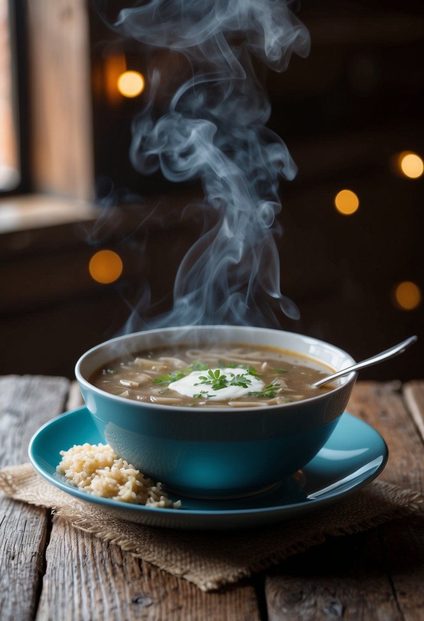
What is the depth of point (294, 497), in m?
0.828
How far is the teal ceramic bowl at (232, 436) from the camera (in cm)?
80.0
